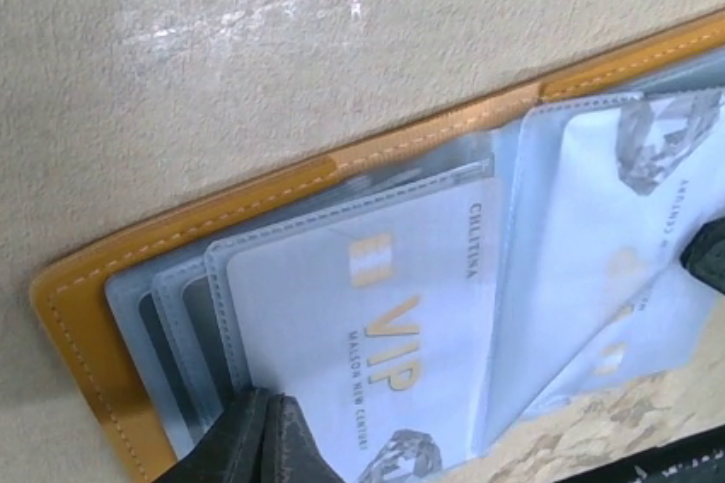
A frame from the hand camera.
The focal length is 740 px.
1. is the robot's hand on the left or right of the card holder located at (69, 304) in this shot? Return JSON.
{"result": "right"}
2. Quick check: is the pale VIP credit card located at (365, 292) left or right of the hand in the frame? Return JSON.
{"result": "right"}
